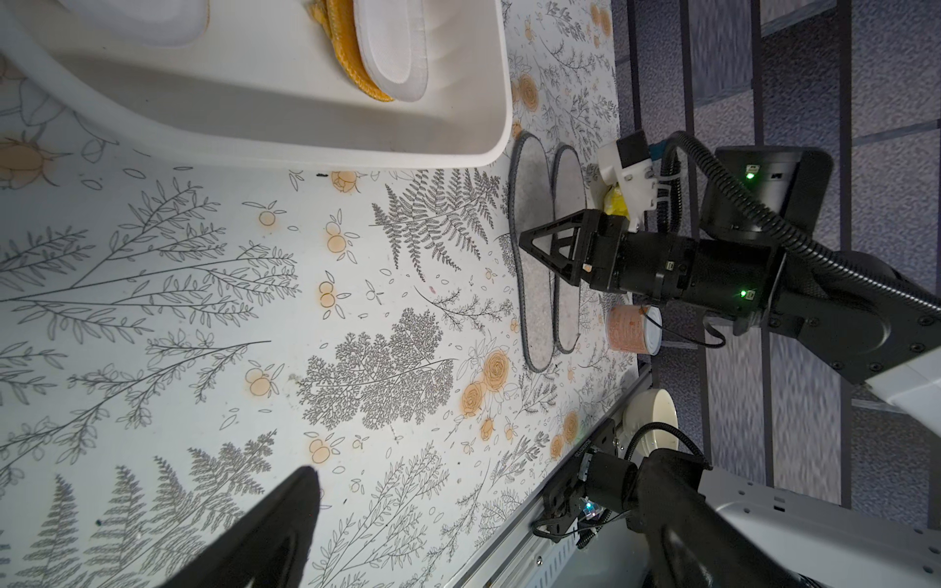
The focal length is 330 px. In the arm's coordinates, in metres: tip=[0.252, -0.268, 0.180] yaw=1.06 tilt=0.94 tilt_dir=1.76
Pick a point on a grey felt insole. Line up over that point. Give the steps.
Grey felt insole: at (531, 192)
Spot straight below the gripper: (287, 393)
Gap right in the picture ≈ 0.251 m
Gap up in the picture ≈ 0.183 m
Picture right, in the arm's axes = (cos(yaw), sin(yaw)) = (cos(1.06), sin(1.06)) = (0.489, 0.872)
Picture up, in the arm's axes = (-sin(yaw), cos(yaw)) = (-0.872, 0.489)
Move = gap right · picture right + gap up · picture up = 0.251 · (0.489, 0.872) + 0.183 · (-0.872, 0.489) = (-0.037, 0.308) m
Goal = tip + move = (0.252, -0.268) + (-0.037, 0.308) = (0.215, 0.040) m
Distance to move = √((-0.037)² + 0.308²) = 0.310 m
Lined up already (within 0.02 m)? 0.310 ≥ 0.02, so no
